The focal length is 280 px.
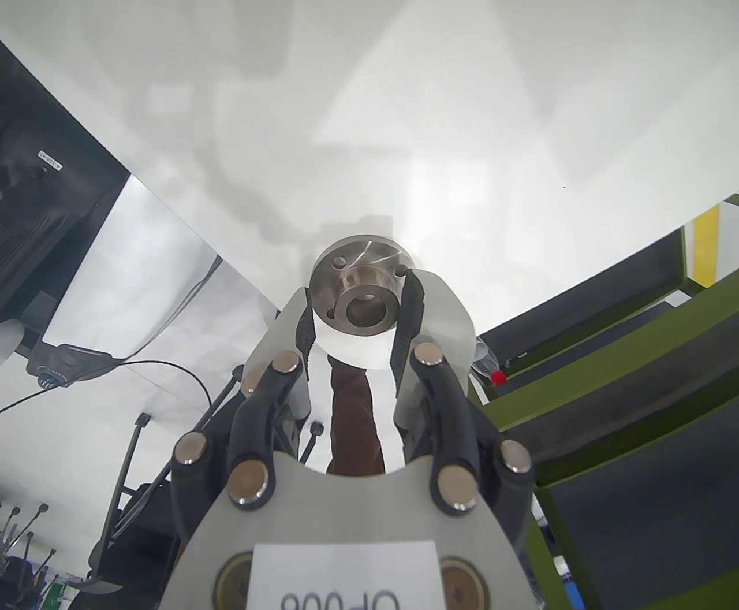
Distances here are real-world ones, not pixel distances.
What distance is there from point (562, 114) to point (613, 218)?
60 mm

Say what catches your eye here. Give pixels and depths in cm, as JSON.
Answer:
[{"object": "metal hub", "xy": [358, 260], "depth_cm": 12.5}]

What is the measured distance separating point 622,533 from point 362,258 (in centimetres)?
88.2

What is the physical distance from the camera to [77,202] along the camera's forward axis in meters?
0.457

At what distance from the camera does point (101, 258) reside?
419mm

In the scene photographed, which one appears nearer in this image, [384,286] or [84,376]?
[384,286]

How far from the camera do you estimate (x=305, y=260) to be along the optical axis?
0.136 metres

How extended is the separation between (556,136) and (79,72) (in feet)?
0.616

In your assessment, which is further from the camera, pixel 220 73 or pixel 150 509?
pixel 150 509

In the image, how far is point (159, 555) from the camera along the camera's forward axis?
2.608 ft

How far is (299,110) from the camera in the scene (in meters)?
0.102

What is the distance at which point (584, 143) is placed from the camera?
107 mm

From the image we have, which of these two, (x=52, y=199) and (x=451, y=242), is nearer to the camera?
(x=451, y=242)

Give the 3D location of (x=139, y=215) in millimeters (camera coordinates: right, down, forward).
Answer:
(-322, -118, 400)

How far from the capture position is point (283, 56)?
0.093 meters

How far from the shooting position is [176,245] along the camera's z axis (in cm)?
44.2

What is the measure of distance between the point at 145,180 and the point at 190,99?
4.1 cm

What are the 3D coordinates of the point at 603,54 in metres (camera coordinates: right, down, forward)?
(0.093, -0.091, 0.090)
